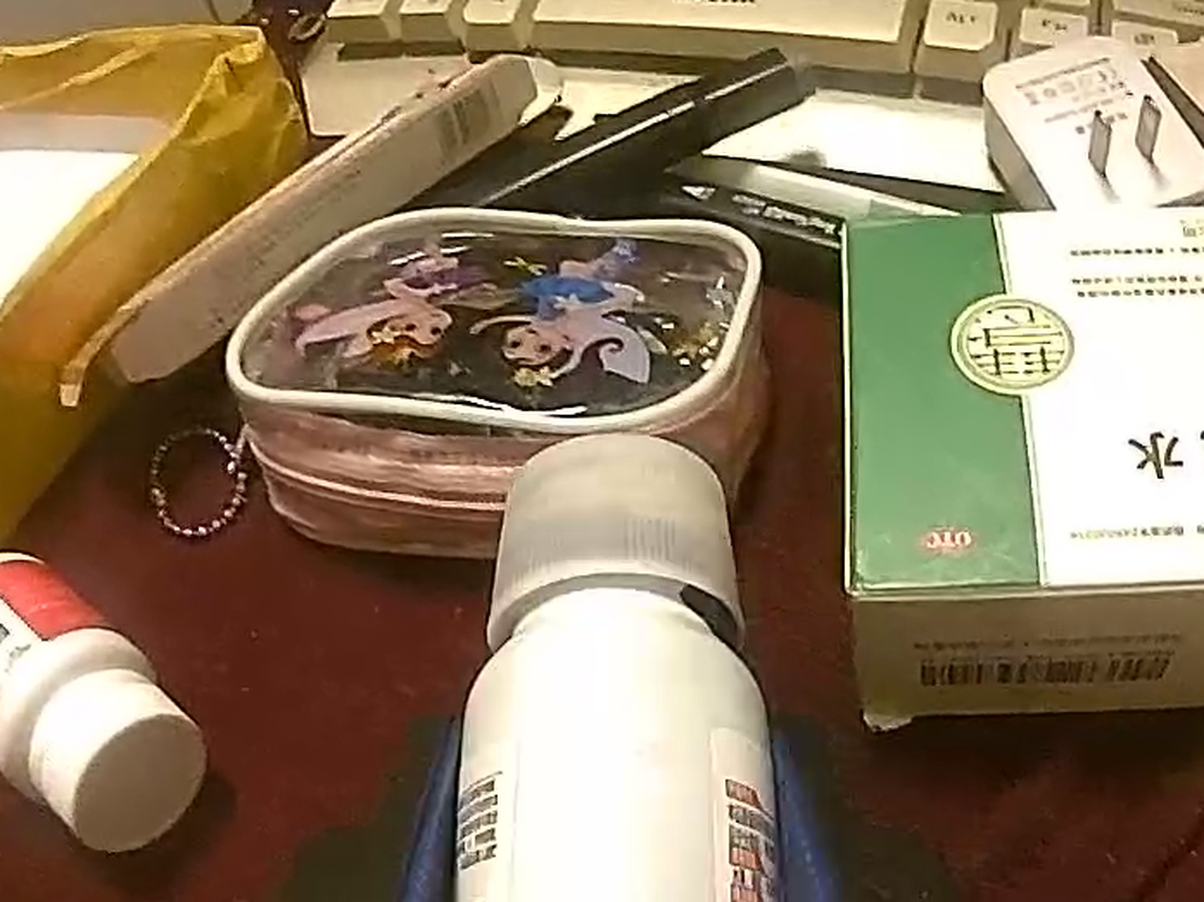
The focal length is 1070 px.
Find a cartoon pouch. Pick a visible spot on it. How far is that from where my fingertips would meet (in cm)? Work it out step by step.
Where the fingertips would meet: at (611, 761), depth ≈ 12.9 cm
Cartoon pouch: at (425, 355), depth ≈ 18.7 cm
Forward = object depth − fingertip depth = 18.7 − 12.9 = 5.8 cm
Right of the fingertips ≈ -3.2 cm
Down from the fingertips ≈ -5.6 cm
Distance = √(forward² + right² + down²) = √(5.8² + (-3.2)² + (-5.6)²) = 8.7 cm
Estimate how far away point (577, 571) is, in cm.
11.7
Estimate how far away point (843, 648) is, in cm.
17.4
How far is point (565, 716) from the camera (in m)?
0.103
